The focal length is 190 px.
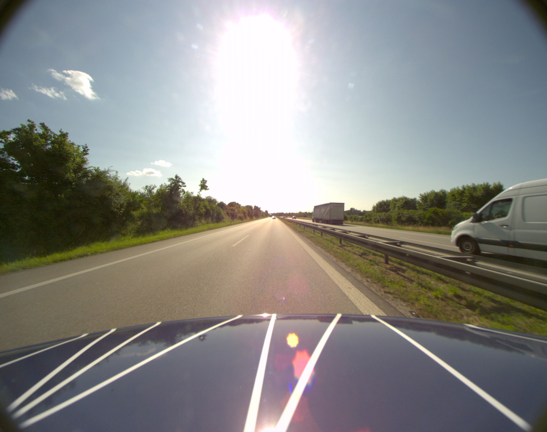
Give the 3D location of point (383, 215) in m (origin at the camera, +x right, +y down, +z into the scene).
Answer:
(26.46, -0.60, 46.46)

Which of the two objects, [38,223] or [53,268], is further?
[38,223]

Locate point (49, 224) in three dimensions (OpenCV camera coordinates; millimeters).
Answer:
(-12801, 353, 10929)

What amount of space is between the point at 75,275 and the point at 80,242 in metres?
8.40

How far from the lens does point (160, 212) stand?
23.6m

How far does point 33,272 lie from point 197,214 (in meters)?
23.9

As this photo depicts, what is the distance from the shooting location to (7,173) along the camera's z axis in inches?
367

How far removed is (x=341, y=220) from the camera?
3193 centimetres

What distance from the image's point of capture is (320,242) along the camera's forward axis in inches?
426

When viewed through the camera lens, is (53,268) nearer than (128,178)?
Yes

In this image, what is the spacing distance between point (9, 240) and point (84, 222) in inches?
143

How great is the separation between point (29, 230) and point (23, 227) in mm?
304

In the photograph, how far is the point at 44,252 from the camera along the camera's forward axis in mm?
9982

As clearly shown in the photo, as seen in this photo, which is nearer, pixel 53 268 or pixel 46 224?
pixel 53 268

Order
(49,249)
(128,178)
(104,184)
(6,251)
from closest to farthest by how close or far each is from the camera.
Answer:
(6,251)
(49,249)
(104,184)
(128,178)

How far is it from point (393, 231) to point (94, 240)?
25.4 metres

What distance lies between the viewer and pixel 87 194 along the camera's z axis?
1173cm

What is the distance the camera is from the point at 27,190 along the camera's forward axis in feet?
32.7

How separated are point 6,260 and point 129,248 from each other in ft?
14.4

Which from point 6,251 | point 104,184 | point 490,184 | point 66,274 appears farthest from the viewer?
point 490,184

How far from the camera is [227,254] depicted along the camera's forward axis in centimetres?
847

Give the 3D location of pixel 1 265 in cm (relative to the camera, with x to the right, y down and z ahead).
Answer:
(-1113, 192, 782)

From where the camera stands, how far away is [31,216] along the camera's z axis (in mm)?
9997
